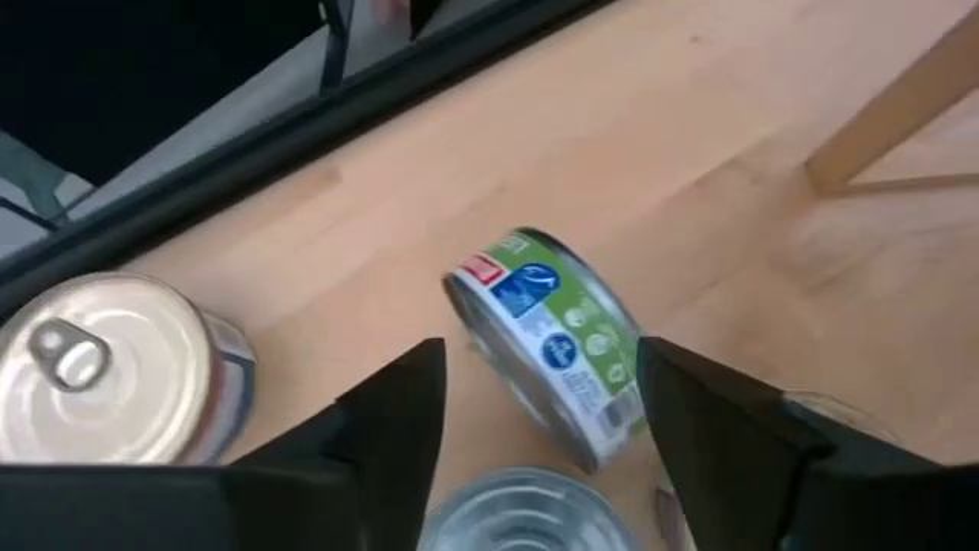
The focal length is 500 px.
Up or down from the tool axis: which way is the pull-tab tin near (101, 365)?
It's down.
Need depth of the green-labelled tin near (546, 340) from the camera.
14.1 centimetres or so.
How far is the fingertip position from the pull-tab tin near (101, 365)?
Close to 17.3 centimetres.
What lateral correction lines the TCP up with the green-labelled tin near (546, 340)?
It's 0.5 centimetres right.
